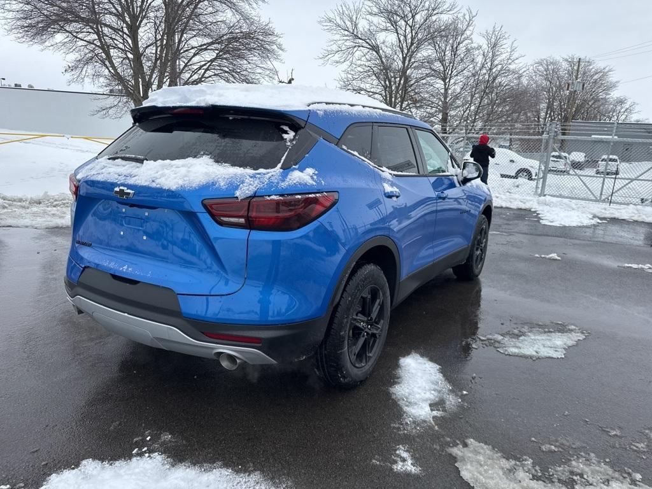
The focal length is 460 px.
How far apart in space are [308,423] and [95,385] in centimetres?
144

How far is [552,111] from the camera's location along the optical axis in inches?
2233

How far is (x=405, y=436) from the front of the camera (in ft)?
8.39

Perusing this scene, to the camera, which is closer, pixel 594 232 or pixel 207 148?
pixel 207 148

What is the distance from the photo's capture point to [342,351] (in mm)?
2744

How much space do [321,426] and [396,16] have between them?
98.6 ft

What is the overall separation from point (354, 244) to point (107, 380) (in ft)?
6.26

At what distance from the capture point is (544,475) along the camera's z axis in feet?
7.57

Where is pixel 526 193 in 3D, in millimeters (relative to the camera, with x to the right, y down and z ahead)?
(6643, -1679, 15141)

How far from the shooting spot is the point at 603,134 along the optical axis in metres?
25.4

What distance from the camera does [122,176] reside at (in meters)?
2.49

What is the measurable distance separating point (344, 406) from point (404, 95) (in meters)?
27.0

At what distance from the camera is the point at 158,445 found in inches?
94.8

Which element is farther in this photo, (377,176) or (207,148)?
(377,176)

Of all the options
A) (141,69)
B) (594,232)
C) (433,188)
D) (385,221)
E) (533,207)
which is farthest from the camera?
(141,69)

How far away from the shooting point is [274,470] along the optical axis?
2262mm

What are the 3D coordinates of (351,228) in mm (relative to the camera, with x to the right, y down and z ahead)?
(147, -93, 2609)

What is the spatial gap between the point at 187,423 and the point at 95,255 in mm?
1103

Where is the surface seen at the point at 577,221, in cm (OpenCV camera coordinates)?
(581, -52, 1052)

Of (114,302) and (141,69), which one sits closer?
(114,302)

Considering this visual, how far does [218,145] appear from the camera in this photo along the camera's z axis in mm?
2521

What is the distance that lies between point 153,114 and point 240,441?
2039 mm

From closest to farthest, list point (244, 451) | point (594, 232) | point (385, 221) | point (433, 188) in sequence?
point (244, 451) < point (385, 221) < point (433, 188) < point (594, 232)
